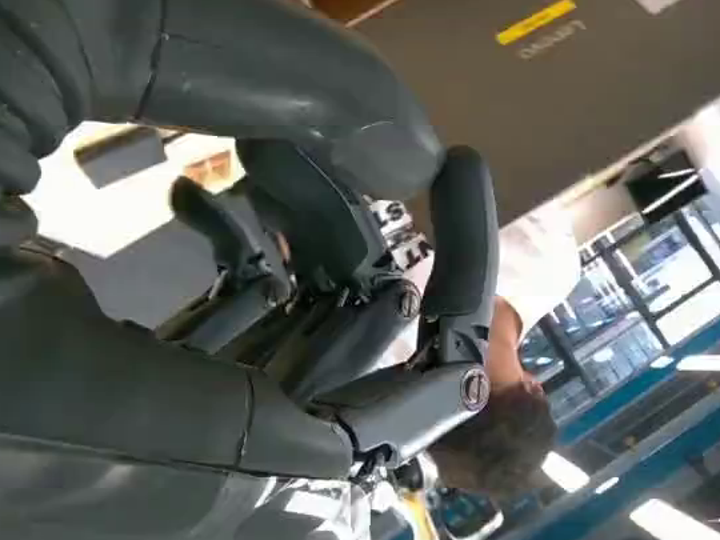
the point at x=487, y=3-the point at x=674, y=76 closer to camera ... The point at x=674, y=76.
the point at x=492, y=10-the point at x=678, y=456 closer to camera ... The point at x=492, y=10.
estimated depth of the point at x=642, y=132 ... 407 mm.
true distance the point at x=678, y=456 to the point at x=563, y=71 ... 3585 mm.
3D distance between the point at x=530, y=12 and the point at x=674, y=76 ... 131 mm.
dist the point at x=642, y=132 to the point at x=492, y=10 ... 169 mm.
